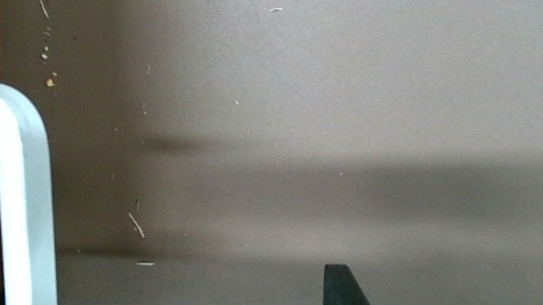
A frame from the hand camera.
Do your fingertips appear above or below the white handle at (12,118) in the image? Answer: below
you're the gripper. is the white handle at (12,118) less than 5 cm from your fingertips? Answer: no
